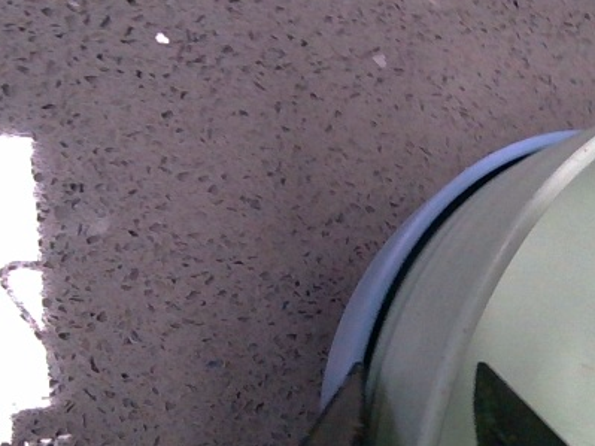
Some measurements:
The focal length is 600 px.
estimated 3D distance, the worktop at (181, 103) to the blue bowl at (388, 284):
8.5 cm
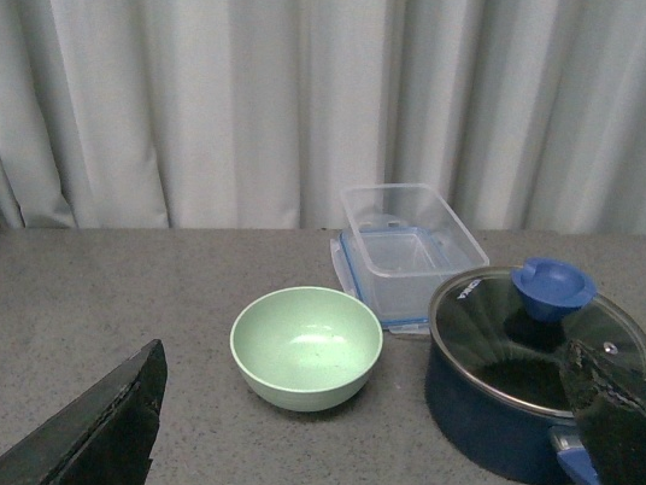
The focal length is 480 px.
estimated 3D distance, pixel (494, 1) to the green bowl at (305, 348):
48.5 cm
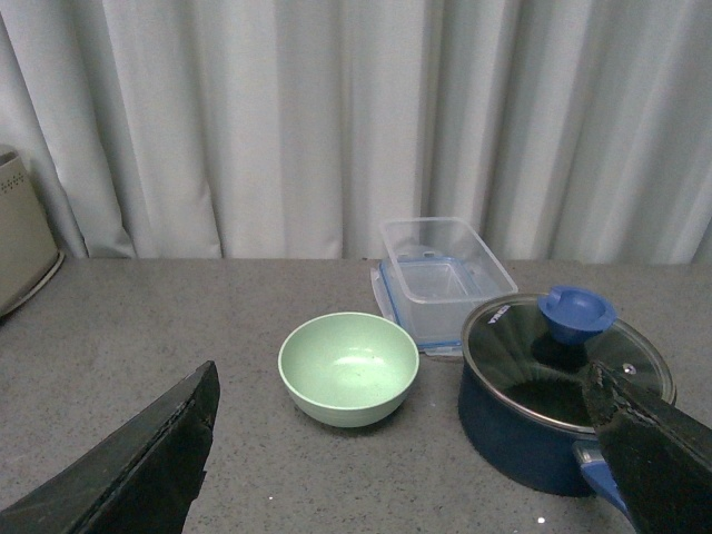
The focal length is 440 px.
estimated 3D distance, pixel (248, 317) to the green bowl at (347, 368):
17.5 cm
